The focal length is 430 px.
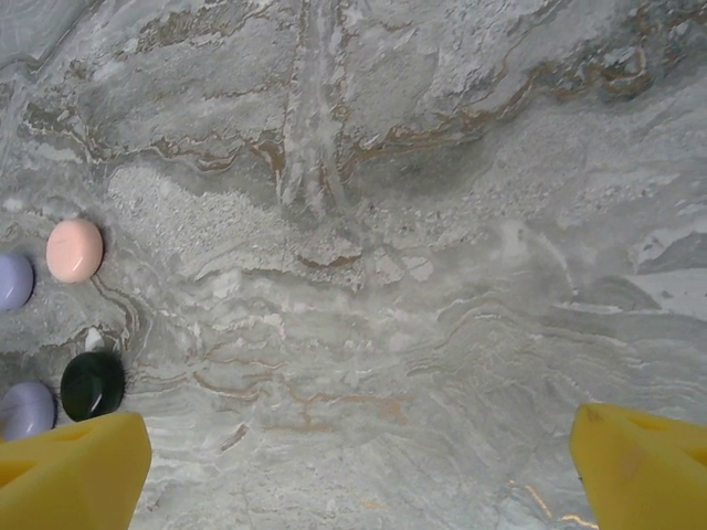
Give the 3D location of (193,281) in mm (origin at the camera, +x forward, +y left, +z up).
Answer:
(283, 106, -11)

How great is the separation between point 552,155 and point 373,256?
0.322 ft

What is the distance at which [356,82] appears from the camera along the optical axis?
0.807ft

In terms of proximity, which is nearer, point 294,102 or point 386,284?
point 386,284

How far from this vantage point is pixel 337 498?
0.22 m

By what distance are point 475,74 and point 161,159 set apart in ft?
0.73

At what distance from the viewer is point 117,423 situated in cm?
8.5

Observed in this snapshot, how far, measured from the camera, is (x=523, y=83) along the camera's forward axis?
0.20m

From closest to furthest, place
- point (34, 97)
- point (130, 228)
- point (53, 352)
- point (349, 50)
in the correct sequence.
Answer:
1. point (349, 50)
2. point (130, 228)
3. point (53, 352)
4. point (34, 97)

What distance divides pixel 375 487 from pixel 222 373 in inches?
4.45

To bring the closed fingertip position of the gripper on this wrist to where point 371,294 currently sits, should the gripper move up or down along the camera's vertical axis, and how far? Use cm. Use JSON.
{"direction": "up", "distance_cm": 2.0}

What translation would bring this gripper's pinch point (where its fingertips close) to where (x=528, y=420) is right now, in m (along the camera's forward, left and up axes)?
(0.093, -0.074, -0.032)

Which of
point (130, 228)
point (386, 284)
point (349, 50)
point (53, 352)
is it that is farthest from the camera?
point (53, 352)

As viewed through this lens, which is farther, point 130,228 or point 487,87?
point 130,228

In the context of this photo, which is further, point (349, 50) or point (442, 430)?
point (349, 50)

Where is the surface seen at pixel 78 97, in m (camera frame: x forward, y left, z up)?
(0.366, 0.237, 0.143)

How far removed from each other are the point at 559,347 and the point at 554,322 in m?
0.01

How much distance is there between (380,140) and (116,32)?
0.27 m

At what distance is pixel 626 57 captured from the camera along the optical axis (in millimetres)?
187

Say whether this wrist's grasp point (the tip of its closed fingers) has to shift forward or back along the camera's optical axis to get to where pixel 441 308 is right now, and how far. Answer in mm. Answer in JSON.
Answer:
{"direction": "forward", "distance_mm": 116}

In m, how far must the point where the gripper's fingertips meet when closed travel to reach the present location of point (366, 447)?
0.14

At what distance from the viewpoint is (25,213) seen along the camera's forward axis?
38.1 centimetres

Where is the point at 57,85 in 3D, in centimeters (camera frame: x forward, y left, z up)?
(38.3, 26.7, 16.0)

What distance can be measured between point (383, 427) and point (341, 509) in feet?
0.16

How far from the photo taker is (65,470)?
0.07 m

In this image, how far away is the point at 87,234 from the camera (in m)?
0.32

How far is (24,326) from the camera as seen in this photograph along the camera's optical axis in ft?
1.19
